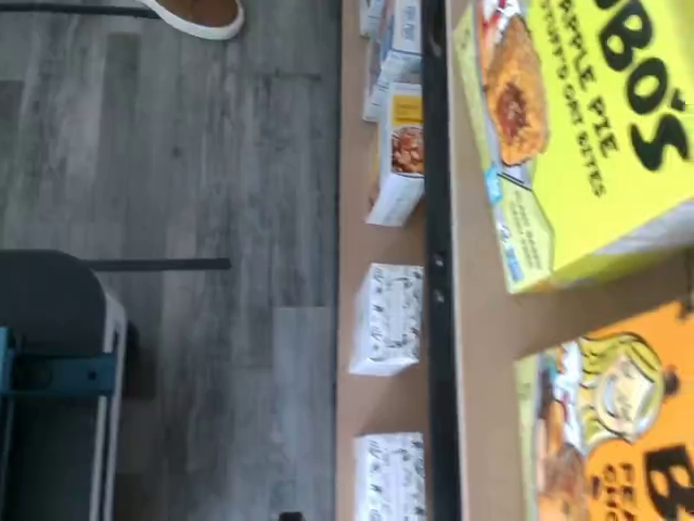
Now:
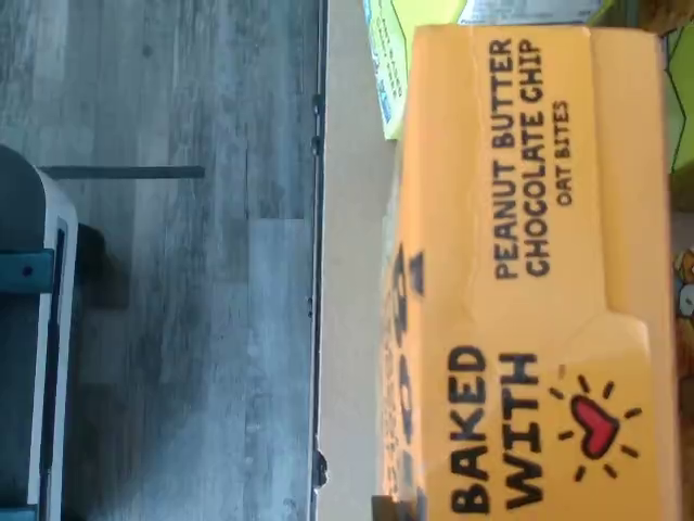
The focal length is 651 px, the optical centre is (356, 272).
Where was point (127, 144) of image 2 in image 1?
[156, 238]
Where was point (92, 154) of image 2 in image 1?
[122, 248]
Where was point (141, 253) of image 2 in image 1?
[168, 343]
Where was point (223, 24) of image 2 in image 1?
[248, 126]
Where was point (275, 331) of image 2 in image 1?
[299, 418]
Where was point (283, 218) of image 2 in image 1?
[305, 306]
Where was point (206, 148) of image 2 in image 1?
[232, 241]
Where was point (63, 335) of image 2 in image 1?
[114, 433]
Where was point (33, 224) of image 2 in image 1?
[95, 327]
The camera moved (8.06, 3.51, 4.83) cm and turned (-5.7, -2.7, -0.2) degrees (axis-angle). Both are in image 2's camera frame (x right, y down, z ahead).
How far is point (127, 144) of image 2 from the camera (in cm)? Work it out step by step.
In image 1: (156, 238)
Lens distortion: small
With the camera's turn undone = (156, 238) rotated by (5.7, 2.7, 0.2) degrees = (188, 173)
Disparity in x = 188 - 127 = 61 px
Pixels from centre = 188 - 356 = -168 px
Depth = (focal length * move right - pixels from centre * move ahead) / disparity = (651 * 8.06 - (-168) * 4.83) / 61 = (5247.06 - (-811.44)) / 61 = 6058.5 / 61 = 99.3 cm
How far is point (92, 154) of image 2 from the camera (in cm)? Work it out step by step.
In image 1: (122, 248)
Lens distortion: small
With the camera's turn undone = (122, 248) rotated by (5.7, 2.7, 0.2) degrees = (154, 183)
Disparity in x = 154 - 92 = 62 px
Pixels from centre = 154 - 356 = -202 px
Depth = (focal length * move right - pixels from centre * move ahead) / disparity = (651 * 8.06 - (-202) * 4.83) / 62 = (5247.06 - (-975.66)) / 62 = 6222.72 / 62 = 100.4 cm
